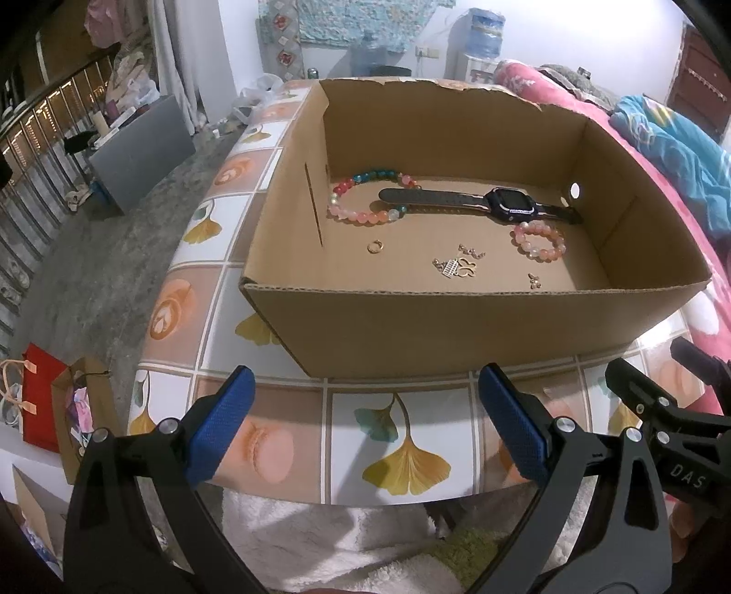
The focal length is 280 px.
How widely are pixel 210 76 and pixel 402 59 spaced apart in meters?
1.330

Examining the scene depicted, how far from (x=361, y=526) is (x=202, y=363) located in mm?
159

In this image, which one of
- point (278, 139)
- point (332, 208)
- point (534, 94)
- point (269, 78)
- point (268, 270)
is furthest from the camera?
point (269, 78)

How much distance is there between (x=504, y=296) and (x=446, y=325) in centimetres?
2.8

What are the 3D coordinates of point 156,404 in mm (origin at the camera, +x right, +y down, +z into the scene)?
(-163, 87, 158)

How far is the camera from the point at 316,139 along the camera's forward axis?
19.7cm

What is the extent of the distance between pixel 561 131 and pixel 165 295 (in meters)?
0.440

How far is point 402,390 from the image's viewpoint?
17.4 centimetres

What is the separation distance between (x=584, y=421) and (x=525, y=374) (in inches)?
2.73

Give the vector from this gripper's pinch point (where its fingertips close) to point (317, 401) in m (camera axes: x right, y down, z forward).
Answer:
(-0.032, 0.036, 0.040)

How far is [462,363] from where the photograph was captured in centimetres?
15.8

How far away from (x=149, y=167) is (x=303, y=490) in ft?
5.217

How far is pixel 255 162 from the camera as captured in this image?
31.3cm

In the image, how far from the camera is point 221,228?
25.0 centimetres

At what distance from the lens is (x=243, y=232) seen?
247mm

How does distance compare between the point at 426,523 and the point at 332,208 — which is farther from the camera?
the point at 332,208

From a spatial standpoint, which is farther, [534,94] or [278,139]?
[534,94]

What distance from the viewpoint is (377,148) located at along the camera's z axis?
0.844 ft

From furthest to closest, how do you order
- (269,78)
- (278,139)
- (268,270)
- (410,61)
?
(410,61), (269,78), (278,139), (268,270)

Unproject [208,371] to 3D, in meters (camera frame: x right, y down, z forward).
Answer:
(-0.117, 0.058, 0.176)

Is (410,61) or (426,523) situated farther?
(410,61)

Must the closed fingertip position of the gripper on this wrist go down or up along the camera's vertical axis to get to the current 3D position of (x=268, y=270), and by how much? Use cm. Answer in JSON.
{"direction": "up", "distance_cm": 4.3}

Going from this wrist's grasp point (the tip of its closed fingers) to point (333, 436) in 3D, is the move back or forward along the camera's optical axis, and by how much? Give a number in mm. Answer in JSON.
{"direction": "forward", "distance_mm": 28}

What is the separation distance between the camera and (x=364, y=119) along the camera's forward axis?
9.02 inches

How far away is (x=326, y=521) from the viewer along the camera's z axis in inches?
5.33

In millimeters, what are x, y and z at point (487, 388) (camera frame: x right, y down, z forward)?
(47, 38, 99)

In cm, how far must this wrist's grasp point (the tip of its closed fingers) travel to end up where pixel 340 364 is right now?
2.5
